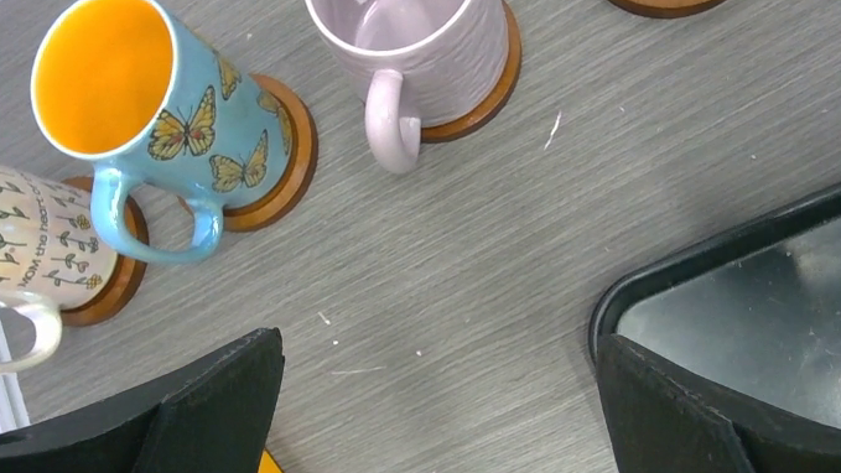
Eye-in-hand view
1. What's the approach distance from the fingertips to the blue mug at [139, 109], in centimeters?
19.7 cm
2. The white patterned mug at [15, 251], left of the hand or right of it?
Left
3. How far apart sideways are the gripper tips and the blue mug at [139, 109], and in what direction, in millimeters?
Left: 179 mm
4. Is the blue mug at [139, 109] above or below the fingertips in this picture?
Above
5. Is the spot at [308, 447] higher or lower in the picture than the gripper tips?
Lower
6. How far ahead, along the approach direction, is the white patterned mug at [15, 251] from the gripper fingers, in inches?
4.9 in
